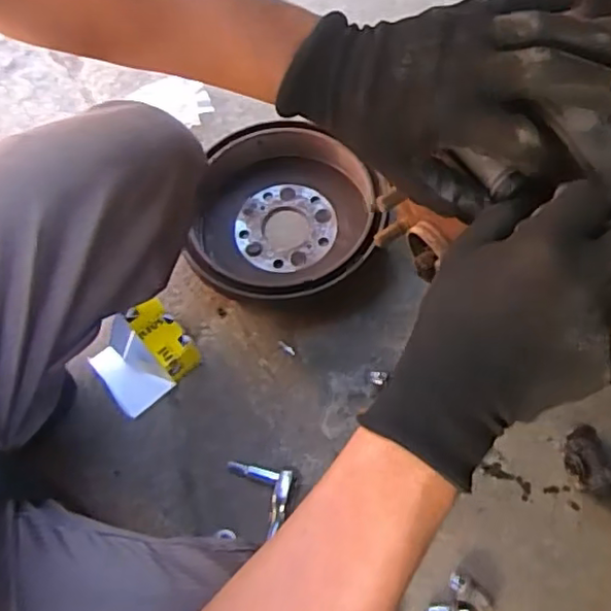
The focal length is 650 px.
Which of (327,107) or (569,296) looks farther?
(327,107)

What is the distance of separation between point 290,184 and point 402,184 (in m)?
0.55

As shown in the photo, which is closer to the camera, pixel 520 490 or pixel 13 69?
pixel 520 490

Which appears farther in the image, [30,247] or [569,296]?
[30,247]

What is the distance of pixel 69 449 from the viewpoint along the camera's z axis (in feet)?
2.55

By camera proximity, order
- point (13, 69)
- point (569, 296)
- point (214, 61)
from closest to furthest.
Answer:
1. point (569, 296)
2. point (214, 61)
3. point (13, 69)

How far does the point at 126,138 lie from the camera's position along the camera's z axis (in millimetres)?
594

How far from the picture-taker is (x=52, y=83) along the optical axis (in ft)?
3.43

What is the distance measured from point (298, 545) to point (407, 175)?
211mm

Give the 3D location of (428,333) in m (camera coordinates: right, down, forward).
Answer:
(0.060, 0.013, 0.315)

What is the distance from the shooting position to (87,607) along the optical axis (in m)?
0.41

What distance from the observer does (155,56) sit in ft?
1.25

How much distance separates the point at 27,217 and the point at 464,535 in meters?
0.54

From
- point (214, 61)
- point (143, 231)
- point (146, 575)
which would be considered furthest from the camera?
point (143, 231)

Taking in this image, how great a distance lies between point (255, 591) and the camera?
0.32 metres

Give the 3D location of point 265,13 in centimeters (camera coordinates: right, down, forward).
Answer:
(-2.3, -16.5, 36.5)

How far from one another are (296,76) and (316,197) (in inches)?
20.73

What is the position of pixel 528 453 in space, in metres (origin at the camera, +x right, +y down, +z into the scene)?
(0.256, 0.170, 0.742)

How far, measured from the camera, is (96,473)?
768 millimetres

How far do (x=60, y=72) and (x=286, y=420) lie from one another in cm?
68.2

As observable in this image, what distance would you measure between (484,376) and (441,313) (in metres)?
0.04

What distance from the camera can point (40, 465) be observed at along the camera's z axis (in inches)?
30.15

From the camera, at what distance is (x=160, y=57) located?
381mm
